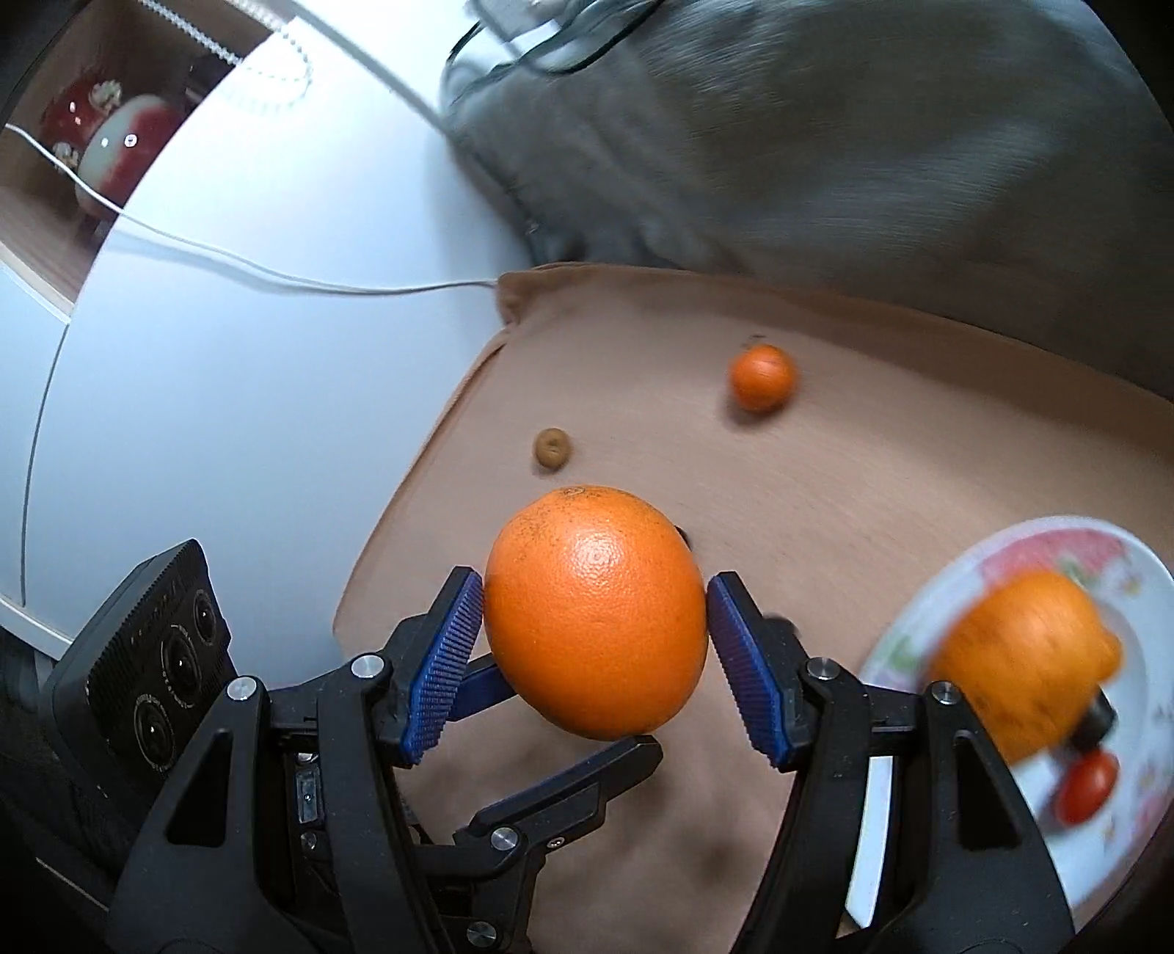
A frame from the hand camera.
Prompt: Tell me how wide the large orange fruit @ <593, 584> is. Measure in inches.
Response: I'd estimate 2.2 in.

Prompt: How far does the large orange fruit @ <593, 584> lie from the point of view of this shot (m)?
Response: Depth: 0.101 m.

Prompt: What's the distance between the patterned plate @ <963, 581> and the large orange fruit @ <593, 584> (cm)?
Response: approx 14.0 cm

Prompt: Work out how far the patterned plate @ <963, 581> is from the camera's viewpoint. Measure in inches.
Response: I'd estimate 4.8 in.

